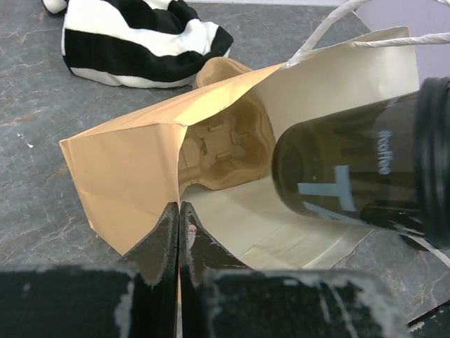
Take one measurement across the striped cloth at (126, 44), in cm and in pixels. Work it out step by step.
Physical span ≈ 28.8 cm
Opposite edges: (61, 44), (230, 44)
Apparent span = 230 - 61 = 169 px
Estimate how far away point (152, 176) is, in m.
0.171
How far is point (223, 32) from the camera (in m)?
0.564
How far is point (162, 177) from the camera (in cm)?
16.3
